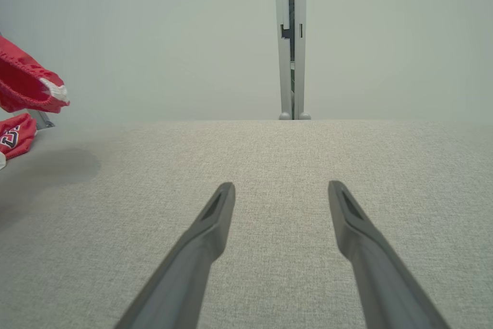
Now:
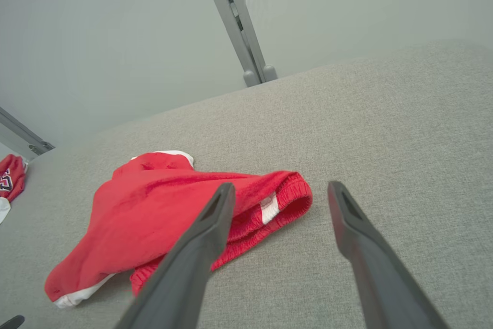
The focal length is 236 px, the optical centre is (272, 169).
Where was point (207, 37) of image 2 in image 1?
[259, 75]
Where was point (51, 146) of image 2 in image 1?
[54, 129]
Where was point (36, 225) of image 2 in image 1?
[36, 191]
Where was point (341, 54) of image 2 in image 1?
[374, 125]
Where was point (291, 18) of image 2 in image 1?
[339, 82]
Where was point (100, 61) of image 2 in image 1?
[149, 64]
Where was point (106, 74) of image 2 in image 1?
[148, 77]
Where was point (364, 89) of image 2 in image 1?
[436, 148]
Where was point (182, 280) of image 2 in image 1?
on the gripper
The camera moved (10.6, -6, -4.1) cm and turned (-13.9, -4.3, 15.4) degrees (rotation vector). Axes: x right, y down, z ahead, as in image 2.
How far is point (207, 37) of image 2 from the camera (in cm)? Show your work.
Same point in image 1: (259, 75)
Lens distortion: small
Without the rotation = (259, 75) rotated by (13.9, 4.3, -15.4) degrees = (240, 7)
Disparity in x = 240 - 207 = 33 px
Pixels from centre = 240 - 272 = -32 px
Depth = (focal length * move right - pixels from centre * move ahead) / disparity = (236 * 10.6 - (-32) * (-4.1)) / 33 = (2501.6 - 131.2) / 33 = 2370.4 / 33 = 71.8 cm
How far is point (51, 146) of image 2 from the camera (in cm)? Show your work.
Same point in image 1: (54, 129)
Lens distortion: too large to triangulate
Estimated depth ≈ 101.1 cm
